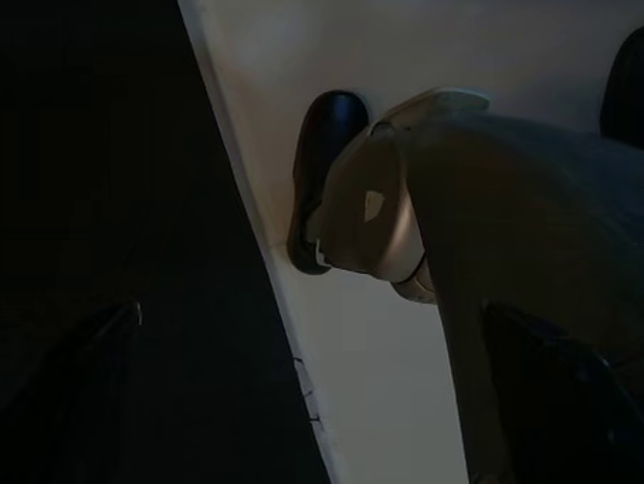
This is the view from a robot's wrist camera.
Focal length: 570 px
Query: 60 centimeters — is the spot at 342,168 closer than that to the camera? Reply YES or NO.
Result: YES
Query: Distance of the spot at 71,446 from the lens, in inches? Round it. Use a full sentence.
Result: Looking through the camera, the spot at 71,446 is about 3 inches away.
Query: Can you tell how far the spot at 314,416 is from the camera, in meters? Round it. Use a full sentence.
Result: From where the picture was taken, the spot at 314,416 is about 0.64 meters away.
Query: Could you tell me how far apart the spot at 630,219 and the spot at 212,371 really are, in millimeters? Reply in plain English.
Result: Straight-line distance, the spot at 630,219 to the spot at 212,371: 536 millimeters.
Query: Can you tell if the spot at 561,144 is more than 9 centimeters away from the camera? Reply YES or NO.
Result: YES
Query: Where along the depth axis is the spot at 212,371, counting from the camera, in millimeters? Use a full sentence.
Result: Looking through the camera, the spot at 212,371 is about 611 millimeters away.
